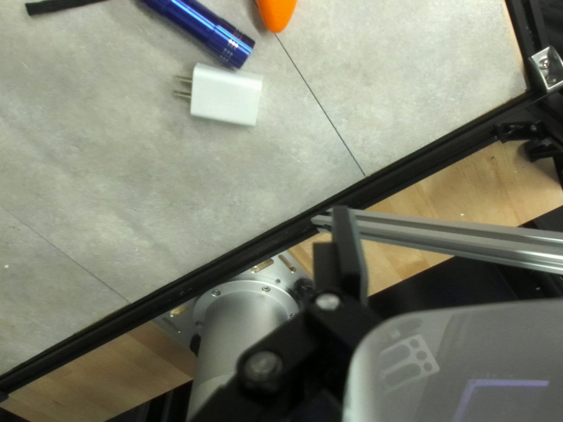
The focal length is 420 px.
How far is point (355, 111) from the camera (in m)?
0.367
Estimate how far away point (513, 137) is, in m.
0.360
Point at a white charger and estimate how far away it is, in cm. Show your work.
Position in the image: (226, 95)
Endpoints: (190, 88), (259, 102)
Size in the image = √((259 - 190)² + (102 - 88)²) = 70 px
True size ≈ 5.3 cm
Depth = focal length × true size / size in the image = 420 × 5.3 / 70 = 31.8 cm
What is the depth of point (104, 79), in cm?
33.6
